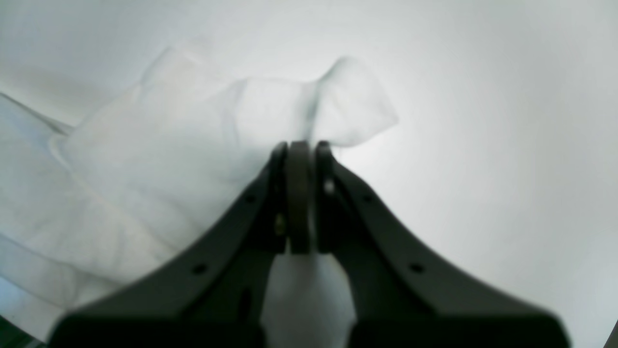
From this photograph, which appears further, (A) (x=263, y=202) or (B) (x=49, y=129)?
(B) (x=49, y=129)

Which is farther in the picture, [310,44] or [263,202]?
[310,44]

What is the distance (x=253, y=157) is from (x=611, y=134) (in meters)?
0.24

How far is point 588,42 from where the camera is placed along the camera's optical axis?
166mm

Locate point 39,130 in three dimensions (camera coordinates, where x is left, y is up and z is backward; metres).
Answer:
(0.169, 0.027, -0.163)

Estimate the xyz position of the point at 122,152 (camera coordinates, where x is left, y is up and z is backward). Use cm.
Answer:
(10.3, 1.2, -14.5)

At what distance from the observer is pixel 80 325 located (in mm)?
38

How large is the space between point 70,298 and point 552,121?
0.34 m

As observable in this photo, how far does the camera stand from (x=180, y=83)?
0.15 metres

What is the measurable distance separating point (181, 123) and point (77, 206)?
0.09 metres

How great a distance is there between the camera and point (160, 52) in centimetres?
15.9

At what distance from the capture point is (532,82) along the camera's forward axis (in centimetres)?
16.9

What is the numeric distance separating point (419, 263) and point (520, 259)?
18.5cm

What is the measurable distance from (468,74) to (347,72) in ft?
0.25

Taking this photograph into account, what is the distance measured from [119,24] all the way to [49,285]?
0.18 m

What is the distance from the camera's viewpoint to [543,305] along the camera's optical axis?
19.5cm

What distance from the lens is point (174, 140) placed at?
14.5 cm

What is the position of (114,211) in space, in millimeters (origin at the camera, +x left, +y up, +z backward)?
(111, -21, -149)

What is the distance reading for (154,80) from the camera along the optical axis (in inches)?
6.14

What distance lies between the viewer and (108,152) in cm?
14.5
